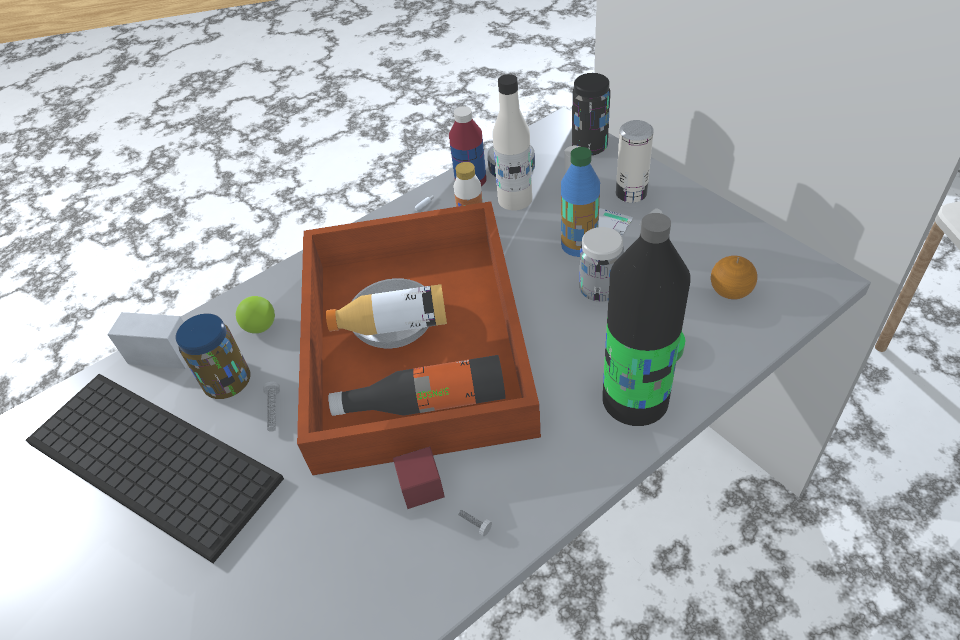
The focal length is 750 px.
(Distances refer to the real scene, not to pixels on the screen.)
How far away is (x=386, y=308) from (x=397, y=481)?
0.766 ft

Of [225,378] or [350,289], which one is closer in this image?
[225,378]

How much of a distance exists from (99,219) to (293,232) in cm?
72.2

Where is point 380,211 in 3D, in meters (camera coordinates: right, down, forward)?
(-0.174, -0.190, 1.314)

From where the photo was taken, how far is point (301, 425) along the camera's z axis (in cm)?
93.1

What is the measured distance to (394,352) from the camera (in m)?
1.092

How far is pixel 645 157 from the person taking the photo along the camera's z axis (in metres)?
1.202

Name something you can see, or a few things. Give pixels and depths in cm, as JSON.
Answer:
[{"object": "bolt", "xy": [271, 403], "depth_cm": 103.2}]

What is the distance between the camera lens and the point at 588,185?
110.0 cm

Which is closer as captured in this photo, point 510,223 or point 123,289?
point 510,223

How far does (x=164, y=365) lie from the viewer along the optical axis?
1.110 m

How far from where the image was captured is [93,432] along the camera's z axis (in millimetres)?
1024

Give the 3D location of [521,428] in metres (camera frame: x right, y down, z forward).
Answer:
(0.053, 0.138, 0.956)

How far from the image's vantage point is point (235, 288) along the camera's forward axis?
3.987ft

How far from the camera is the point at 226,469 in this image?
0.966 m

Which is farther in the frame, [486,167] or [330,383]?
[486,167]

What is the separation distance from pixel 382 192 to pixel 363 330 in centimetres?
161.1

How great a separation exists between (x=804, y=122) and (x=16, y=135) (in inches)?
119.56
